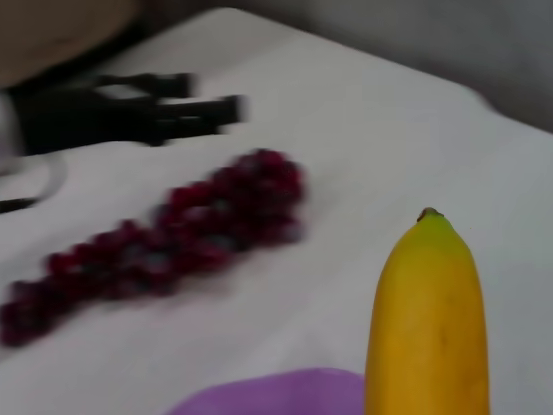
Q1. Seen from the camera, which is farther off, the grapes seen at (159,244) or the point at (404,193)?
A1. The point at (404,193)

Q2. Measure the straight-line distance from the point at (501,161) to the grapes seen at (159,244). Measure in mm.
A2. About 295 mm

Q3. Range to the point at (20,306) in mm?
A3. About 428 mm

Q4. What's the depth of the point at (184,311) in this frame in mm?
A4. About 430 mm

Q5. Compare the point at (501,161) with the point at (298,371): which one is closer to the camera?
A5. The point at (298,371)

Q6. Q: distance between the point at (184,311) and the point at (451,156) in mm?
A6. About 269 mm

